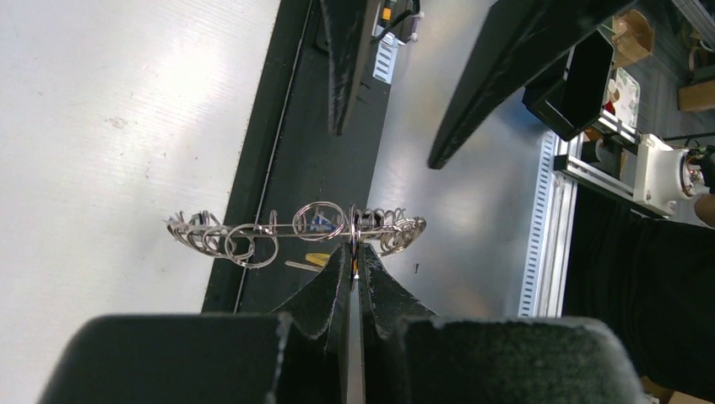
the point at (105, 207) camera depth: 13 inches
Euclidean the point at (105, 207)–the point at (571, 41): 15 inches
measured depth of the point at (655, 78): 106 inches
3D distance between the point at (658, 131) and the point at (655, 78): 16 inches
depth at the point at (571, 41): 4 inches
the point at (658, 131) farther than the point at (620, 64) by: 21 inches
